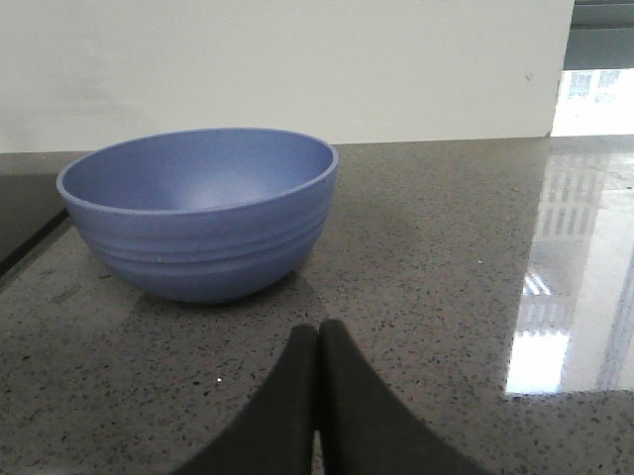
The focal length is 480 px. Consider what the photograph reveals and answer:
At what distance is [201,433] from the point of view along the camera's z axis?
19.2 cm

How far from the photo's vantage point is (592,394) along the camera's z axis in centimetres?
20.7

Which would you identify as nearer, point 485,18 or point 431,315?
point 431,315

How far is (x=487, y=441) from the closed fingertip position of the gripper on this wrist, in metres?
0.11

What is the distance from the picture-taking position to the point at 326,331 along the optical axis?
10.7 centimetres

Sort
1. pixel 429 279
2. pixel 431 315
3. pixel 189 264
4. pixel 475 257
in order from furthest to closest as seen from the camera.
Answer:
1. pixel 475 257
2. pixel 429 279
3. pixel 431 315
4. pixel 189 264

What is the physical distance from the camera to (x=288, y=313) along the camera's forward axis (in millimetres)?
264

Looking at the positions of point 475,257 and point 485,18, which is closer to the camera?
point 475,257

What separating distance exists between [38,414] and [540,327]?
0.775 feet

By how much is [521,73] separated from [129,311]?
0.50 meters

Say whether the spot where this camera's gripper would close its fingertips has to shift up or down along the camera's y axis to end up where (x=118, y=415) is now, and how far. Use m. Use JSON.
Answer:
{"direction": "down", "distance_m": 0.046}

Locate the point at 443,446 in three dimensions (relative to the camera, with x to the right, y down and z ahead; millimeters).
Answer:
(17, 30, 66)

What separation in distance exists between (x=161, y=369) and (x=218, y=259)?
5.9cm

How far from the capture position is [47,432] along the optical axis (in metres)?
0.20

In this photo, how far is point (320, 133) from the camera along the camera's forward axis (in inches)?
22.81

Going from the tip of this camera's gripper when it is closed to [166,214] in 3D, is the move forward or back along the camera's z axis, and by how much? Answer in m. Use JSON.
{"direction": "forward", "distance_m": 0.086}

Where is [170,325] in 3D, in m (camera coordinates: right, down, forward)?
(-0.079, 0.052, 0.257)

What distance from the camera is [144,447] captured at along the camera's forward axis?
0.19 m

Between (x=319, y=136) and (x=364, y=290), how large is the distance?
33.2cm

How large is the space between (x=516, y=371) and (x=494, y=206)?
0.661 ft

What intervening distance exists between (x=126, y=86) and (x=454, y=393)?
0.48m

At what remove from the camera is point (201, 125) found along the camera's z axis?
0.56m

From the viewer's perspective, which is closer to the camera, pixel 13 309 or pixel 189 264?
pixel 189 264

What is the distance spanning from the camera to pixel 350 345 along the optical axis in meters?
0.10

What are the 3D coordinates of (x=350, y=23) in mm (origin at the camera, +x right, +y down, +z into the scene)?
(32, -222, 531)

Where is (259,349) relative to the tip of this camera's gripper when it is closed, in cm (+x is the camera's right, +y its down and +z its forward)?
(-3.1, 2.8, 11.9)

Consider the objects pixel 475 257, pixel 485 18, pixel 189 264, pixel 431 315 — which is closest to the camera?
pixel 189 264
